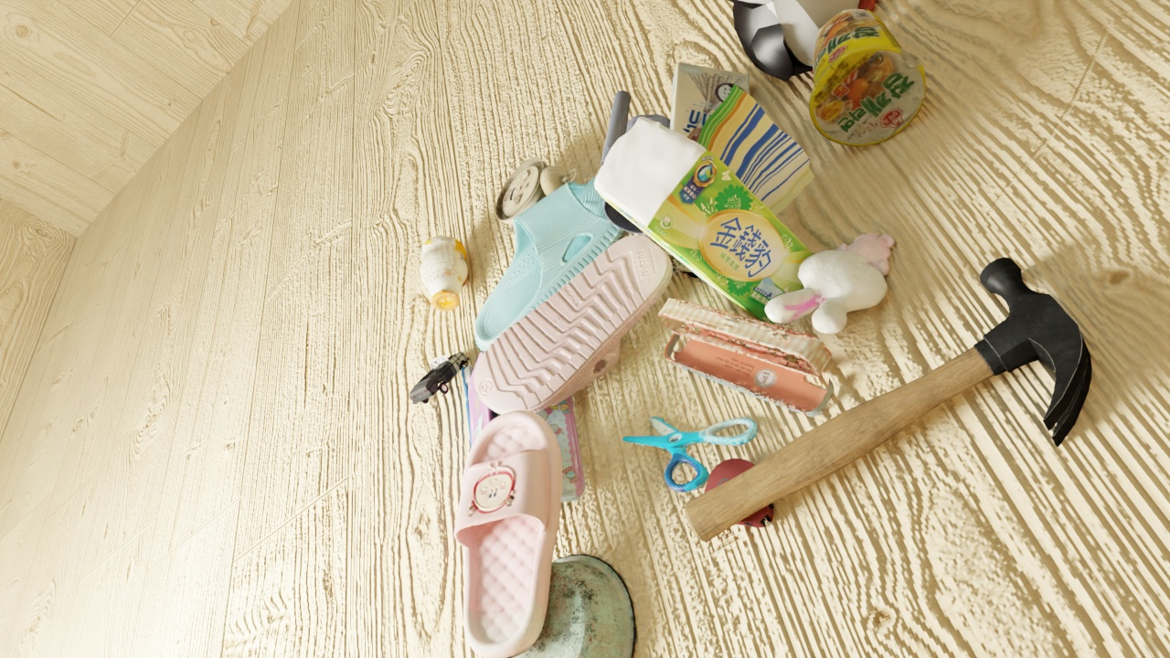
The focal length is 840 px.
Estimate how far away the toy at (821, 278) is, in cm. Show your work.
Edge pixels: (773, 322), (892, 237)
True span ≈ 12.2 cm
Apparent span = sqrt((892 - 773)^2 + (322 - 237)^2) = 146 px
Distance = focal length * true span / apparent span = 840 * 12.2 / 146 = 70.2 cm
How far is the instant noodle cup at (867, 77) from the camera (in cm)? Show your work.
Edge pixels: (865, 9), (865, 145)
True span ≈ 12.6 cm
Apparent span = 145 - 9 = 136 px
Distance = focal length * true span / apparent span = 840 * 12.6 / 136 = 77.8 cm
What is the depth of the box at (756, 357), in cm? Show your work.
Edge pixels: (663, 323), (830, 378)
True span ≈ 15.4 cm
Apparent span = sqrt((830 - 663)^2 + (378 - 323)^2) = 176 px
Distance = focal length * true span / apparent span = 840 * 15.4 / 176 = 73.5 cm
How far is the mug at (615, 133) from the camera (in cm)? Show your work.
Edge pixels: (648, 114), (618, 228)
True span ≈ 12.6 cm
Apparent span = sqrt((648 - 618)^2 + (228 - 114)^2) = 118 px
Distance = focal length * true span / apparent span = 840 * 12.6 / 118 = 89.7 cm
